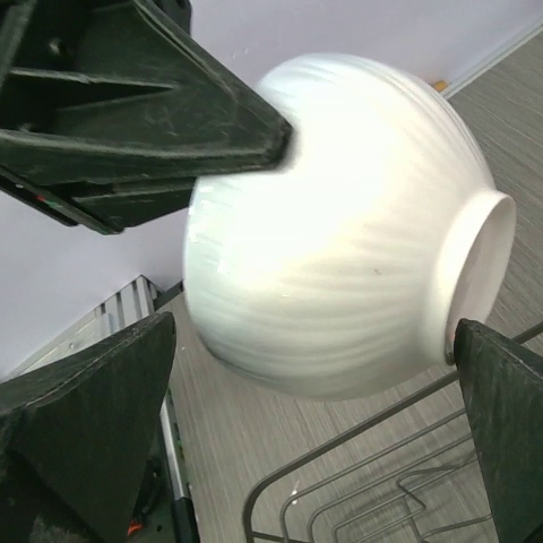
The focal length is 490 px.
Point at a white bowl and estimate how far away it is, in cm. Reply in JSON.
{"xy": [348, 246], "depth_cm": 12.1}
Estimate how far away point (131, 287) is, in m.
0.709
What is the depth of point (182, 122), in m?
0.126
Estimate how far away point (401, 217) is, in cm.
12.4
